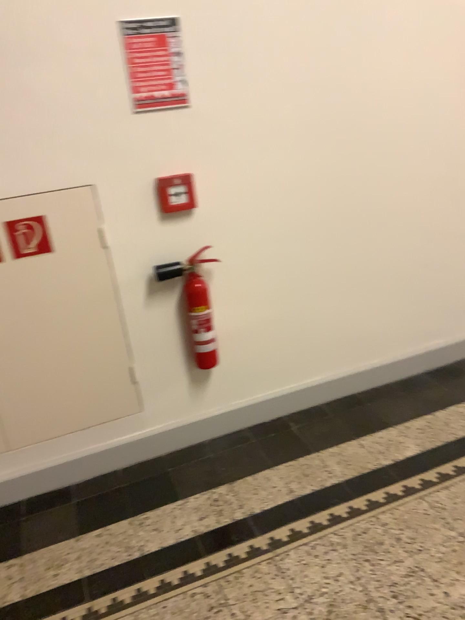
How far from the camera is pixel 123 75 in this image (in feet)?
6.04

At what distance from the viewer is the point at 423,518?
1831 mm

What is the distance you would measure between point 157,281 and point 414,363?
145 cm

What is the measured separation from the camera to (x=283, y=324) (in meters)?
2.40

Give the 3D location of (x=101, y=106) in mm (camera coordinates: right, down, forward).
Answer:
(-464, -703, 1850)

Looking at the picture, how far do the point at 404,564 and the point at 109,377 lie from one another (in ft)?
4.27

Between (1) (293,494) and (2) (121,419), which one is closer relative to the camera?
(1) (293,494)

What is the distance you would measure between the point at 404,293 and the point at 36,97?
1847mm

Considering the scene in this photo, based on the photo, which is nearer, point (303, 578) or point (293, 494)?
point (303, 578)

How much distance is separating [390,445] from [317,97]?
1.49m

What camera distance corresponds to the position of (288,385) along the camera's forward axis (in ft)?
8.20

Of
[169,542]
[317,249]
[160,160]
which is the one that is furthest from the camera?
[317,249]

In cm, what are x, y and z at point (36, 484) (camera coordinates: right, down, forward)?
(-82, 76, 218)

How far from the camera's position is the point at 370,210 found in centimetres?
236

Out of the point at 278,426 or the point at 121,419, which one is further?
the point at 278,426

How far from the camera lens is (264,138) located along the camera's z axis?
2094mm

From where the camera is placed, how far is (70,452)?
221 centimetres

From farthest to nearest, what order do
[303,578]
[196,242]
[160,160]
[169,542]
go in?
[196,242] > [160,160] > [169,542] > [303,578]

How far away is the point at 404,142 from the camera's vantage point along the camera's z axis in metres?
2.31

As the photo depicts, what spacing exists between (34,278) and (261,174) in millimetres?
993

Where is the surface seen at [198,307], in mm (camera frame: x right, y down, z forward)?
(-136, 18, 2141)

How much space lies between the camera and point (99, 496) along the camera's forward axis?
2123mm

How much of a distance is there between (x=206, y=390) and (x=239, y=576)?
2.79 ft
